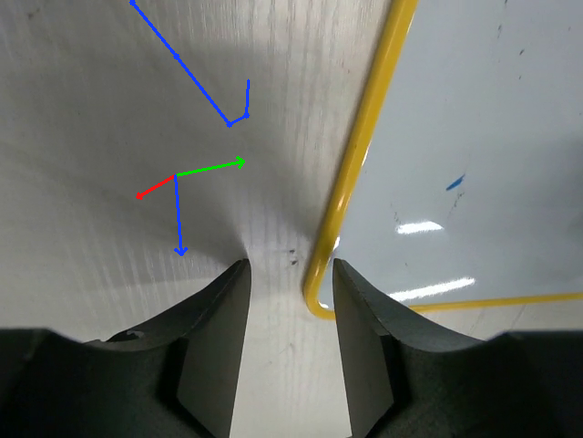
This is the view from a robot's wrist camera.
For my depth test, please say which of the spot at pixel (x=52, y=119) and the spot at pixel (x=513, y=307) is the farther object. spot at pixel (x=513, y=307)
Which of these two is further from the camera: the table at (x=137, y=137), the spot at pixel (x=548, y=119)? spot at pixel (x=548, y=119)
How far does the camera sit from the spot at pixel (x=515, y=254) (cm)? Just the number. 19.2
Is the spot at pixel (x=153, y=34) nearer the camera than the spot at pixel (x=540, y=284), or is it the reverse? spot at pixel (x=153, y=34)
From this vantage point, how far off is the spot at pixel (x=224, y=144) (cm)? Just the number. 11.9
